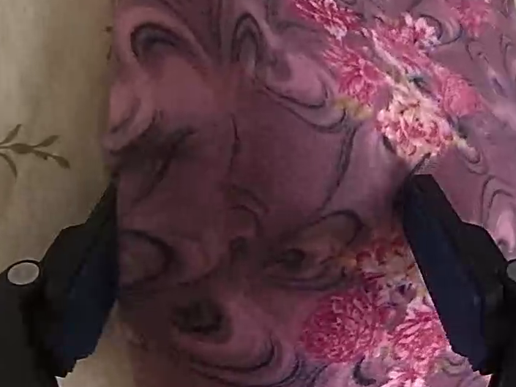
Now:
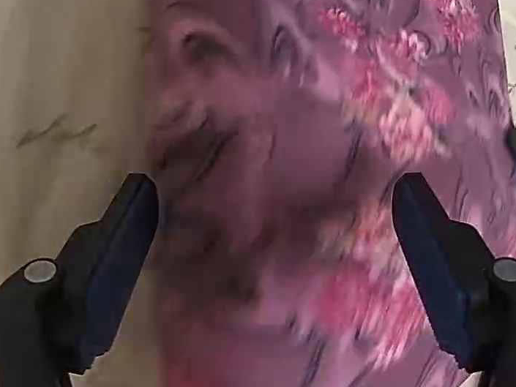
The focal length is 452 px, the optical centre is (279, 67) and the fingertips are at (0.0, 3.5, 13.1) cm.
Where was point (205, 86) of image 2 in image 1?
[155, 84]
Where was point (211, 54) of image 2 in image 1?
[164, 48]
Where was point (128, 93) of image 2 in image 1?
[93, 98]
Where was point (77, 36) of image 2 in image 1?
[38, 40]
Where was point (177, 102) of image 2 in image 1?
[125, 103]
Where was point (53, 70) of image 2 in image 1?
[10, 77]
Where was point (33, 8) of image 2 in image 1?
out of view
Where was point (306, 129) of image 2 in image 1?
[278, 130]
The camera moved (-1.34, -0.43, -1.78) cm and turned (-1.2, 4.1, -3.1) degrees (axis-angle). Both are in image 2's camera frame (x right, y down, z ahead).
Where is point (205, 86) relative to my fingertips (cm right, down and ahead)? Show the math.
Same point in image 1: (155, 84)
Lens distortion: small
Corrected for the turn = (155, 84) rotated by (1.2, -4.1, 3.1) degrees = (119, 67)
Disparity in x = 119 - 205 = -86 px
Pixels from centre = 119 - 279 = -160 px
Depth = (focal length × move right - pixels from centre × move ahead) / disparity = (452 × (-1.34) - (-160) × (-1.78)) / (-86) = (-605.68 - 284.8) / (-86) = -890.48 / (-86) = 10.4 cm
Right of the camera = (x - centre x) × depth / focal length = (205 - 279) × 10.4 / 452 = -1.7 cm
Down from the camera = (y - centre y) × depth / focal length = (86 - 67) × 10.4 / 452 = 0.4 cm
Offset = (right, down, depth) - fingertips = (-1.7, 0.4, 10.4) - (0.0, 3.5, 13.1) = (-1.7, -3.1, -2.7) cm
Between the fingers? no
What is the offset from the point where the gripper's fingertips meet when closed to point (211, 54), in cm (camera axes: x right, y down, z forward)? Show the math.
Same point in image 1: (164, 48)
Lens distortion: small
Corrected for the turn = (164, 48) rotated by (1.2, -4.1, 3.1) degrees = (130, 31)
Disparity in x = 130 - 211 = -81 px
Pixels from centre = 130 - 279 = -149 px
Depth = (focal length × move right - pixels from centre × move ahead) / disparity = (452 × (-1.34) - (-149) × (-1.78)) / (-81) = (-605.68 - 265.22) / (-81) = -870.9 / (-81) = 10.8 cm
Right of the camera = (x - centre x) × depth / focal length = (211 - 279) × 10.8 / 452 = -1.6 cm
Down from the camera = (y - centre y) × depth / focal length = (54 - 67) × 10.8 / 452 = -0.3 cm
Offset = (right, down, depth) - fingertips = (-1.6, -0.3, 10.8) - (0.0, 3.5, 13.1) = (-1.6, -3.8, -2.3) cm
Between the fingers? no
